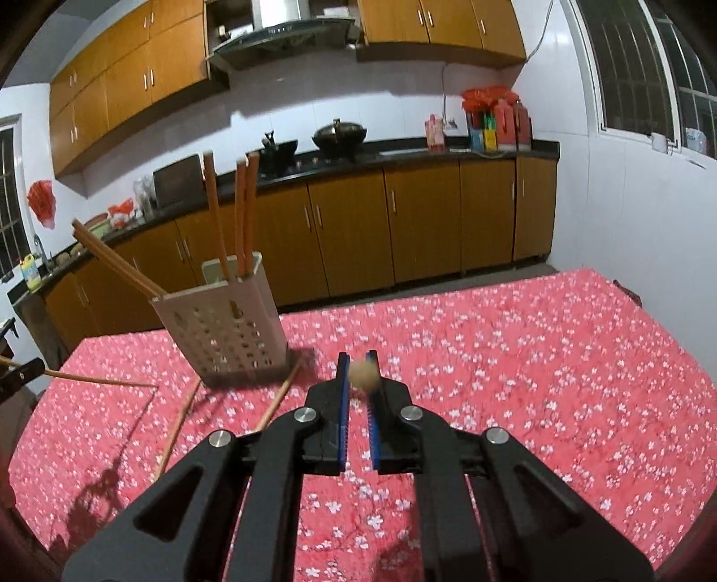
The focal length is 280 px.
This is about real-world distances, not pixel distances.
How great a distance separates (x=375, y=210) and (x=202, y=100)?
1.464m

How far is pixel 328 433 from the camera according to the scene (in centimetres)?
7.3

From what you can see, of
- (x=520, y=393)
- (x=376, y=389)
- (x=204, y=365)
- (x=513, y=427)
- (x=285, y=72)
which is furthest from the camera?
(x=285, y=72)

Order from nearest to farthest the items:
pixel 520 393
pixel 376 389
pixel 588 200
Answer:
pixel 376 389, pixel 520 393, pixel 588 200

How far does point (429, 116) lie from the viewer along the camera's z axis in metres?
1.596

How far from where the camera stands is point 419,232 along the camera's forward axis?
143.3 centimetres

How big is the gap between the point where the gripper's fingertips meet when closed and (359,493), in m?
0.141

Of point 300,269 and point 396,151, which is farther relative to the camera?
point 396,151

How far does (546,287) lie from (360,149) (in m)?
1.583

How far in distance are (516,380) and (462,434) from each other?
242 millimetres

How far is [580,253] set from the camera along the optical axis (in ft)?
4.222

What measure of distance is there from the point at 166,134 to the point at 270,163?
1.012m

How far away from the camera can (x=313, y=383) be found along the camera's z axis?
0.304 metres

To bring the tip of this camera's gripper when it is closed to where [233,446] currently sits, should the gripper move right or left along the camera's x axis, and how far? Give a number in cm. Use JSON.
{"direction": "left", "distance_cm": 3.6}

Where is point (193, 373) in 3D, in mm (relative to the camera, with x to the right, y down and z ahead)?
(-235, 117, 332)

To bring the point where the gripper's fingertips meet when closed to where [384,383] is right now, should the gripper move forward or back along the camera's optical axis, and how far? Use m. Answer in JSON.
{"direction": "back", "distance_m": 0.032}

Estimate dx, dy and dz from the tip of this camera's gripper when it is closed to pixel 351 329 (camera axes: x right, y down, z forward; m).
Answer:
(-0.010, 0.017, 0.252)

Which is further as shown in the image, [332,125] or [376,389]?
[332,125]

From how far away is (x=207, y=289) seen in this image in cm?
23.5

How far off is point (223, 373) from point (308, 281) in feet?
4.010

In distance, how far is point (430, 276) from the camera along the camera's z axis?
1.579m

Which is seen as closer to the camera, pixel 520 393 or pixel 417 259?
pixel 520 393

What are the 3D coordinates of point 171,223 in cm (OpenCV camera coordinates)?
(-100.7, -36.4, 121.6)

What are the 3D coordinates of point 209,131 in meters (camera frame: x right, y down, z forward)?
(-1.020, -1.097, 1.468)

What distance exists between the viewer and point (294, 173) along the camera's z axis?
4.124ft

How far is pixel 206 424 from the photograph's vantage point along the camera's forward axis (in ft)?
0.837

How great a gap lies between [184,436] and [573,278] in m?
0.661
